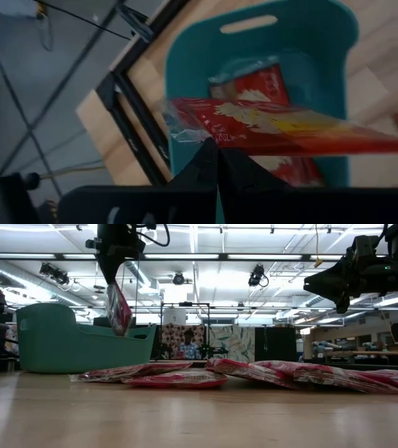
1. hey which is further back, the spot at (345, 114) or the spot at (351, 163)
spot at (351, 163)
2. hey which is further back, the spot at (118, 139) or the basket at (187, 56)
spot at (118, 139)
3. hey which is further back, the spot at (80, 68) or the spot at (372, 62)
spot at (80, 68)
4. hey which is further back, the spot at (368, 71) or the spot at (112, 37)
spot at (112, 37)
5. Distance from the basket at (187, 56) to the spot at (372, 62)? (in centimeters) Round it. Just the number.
23
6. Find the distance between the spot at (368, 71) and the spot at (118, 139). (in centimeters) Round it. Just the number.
44
